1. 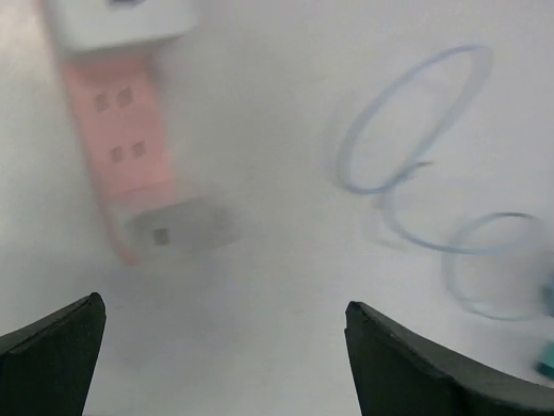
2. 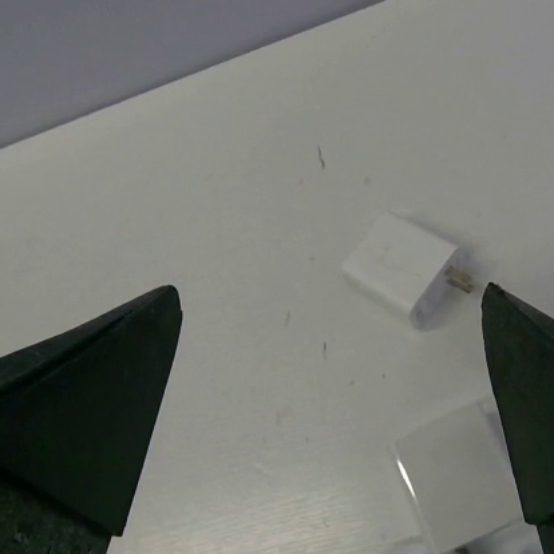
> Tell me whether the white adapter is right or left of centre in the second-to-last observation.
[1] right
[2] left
[2]
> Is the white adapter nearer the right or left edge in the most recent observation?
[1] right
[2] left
[1]
